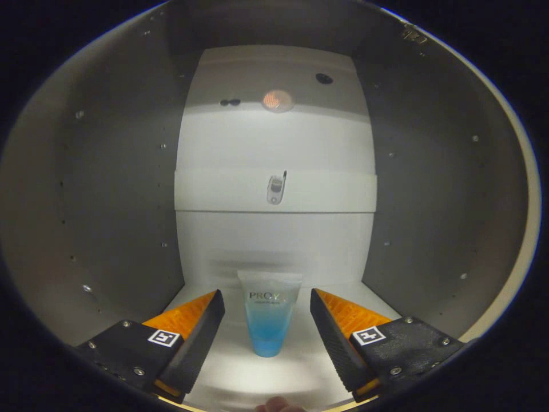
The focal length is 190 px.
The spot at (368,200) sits 29 centimeters from the camera.
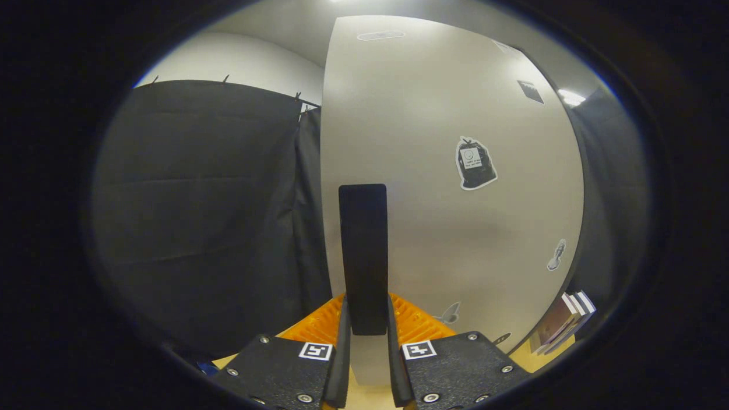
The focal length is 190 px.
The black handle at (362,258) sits 12 centimeters from the camera.
